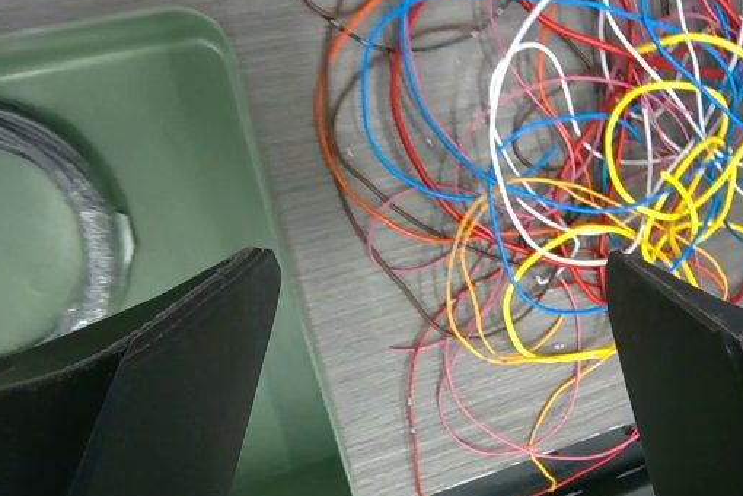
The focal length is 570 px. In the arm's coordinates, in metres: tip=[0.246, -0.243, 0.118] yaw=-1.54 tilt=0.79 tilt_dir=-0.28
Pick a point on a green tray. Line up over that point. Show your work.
Green tray: at (142, 89)
Spot straight below the gripper: (373, 206)
Error right in the picture ≈ -0.086 m
Error up in the picture ≈ 0.049 m
Picture right, in the arm's axes = (cos(yaw), sin(yaw)) = (cos(-1.54), sin(-1.54)) = (0.031, -1.000)
Picture up, in the arm's axes = (-sin(yaw), cos(yaw)) = (1.000, 0.031)
Move = error right × picture right + error up × picture up = -0.086 × (0.031, -1.000) + 0.049 × (1.000, 0.031) = (0.046, 0.088) m
Target = tip + move = (0.246, -0.243) + (0.046, 0.088) = (0.292, -0.155) m
Distance to move = √(0.046² + 0.088²) = 0.099 m
Lined up before moving (within 0.02 m)? 0.099 ≥ 0.02, so no
